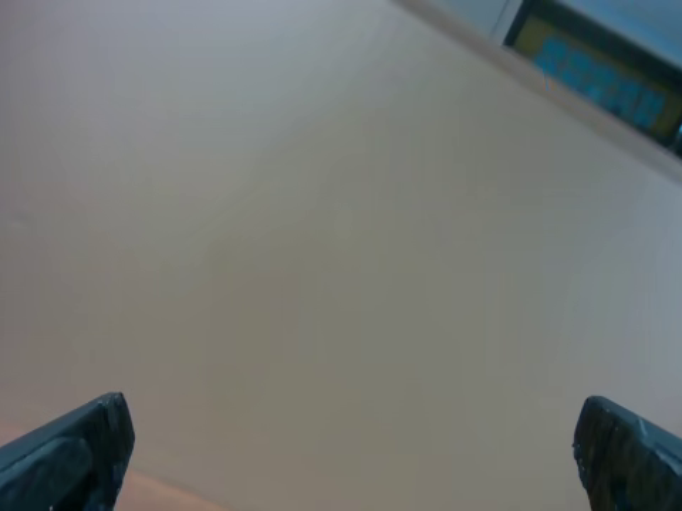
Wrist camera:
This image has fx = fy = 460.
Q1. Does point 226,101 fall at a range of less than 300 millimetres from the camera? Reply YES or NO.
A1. NO.

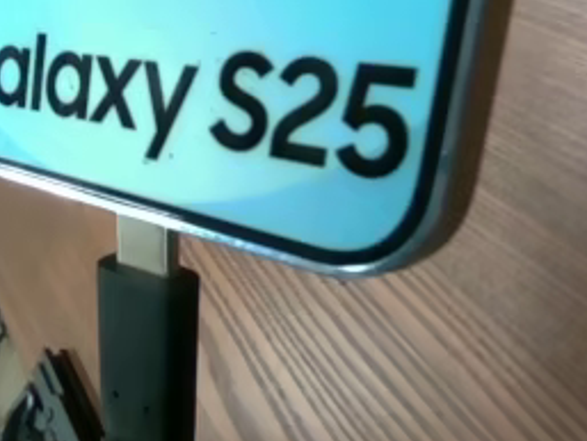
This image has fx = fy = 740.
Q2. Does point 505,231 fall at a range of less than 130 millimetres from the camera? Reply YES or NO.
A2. NO.

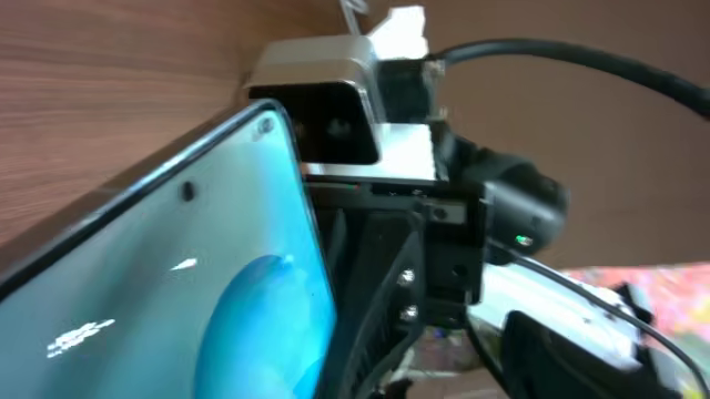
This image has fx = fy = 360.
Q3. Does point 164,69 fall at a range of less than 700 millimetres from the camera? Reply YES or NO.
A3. YES.

